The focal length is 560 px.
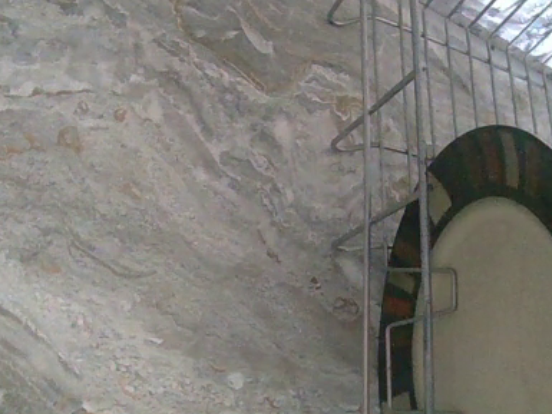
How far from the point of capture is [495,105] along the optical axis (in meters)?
0.52

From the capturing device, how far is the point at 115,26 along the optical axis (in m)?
0.36

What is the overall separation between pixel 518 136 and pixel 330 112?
193mm

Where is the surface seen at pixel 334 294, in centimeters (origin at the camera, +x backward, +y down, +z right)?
(-37.8, 6.0, 4.0)

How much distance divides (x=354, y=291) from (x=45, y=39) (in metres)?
0.25

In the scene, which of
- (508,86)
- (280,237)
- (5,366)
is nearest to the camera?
(5,366)

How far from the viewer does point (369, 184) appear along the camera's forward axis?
0.34 meters

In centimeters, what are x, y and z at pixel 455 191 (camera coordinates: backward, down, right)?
(-30.8, -0.9, 9.9)

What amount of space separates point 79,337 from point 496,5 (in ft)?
1.53

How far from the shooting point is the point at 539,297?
247 mm

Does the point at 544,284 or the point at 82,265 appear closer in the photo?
the point at 544,284

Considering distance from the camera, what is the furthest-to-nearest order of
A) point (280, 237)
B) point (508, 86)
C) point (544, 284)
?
point (508, 86), point (280, 237), point (544, 284)

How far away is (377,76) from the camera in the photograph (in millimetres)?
459

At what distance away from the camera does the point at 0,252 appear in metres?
0.29

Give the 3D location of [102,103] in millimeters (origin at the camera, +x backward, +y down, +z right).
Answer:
(-342, -60, -102)

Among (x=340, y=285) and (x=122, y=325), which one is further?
(x=340, y=285)

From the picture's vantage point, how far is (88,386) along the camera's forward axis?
0.953 ft

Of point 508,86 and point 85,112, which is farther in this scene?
point 508,86

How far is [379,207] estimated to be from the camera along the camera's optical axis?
419 millimetres

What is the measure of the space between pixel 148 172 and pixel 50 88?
0.232 ft

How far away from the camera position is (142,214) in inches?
13.10

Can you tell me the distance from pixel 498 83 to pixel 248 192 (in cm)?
30.5

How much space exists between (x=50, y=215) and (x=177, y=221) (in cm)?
7.0
